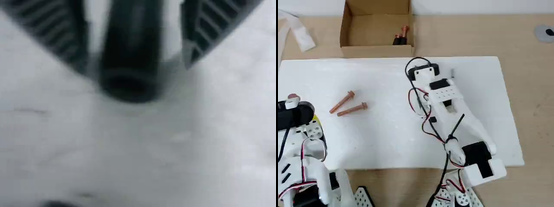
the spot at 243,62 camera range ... 9.9 centimeters
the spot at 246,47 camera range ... 9.7 centimeters
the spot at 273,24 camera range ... 9.3 centimeters
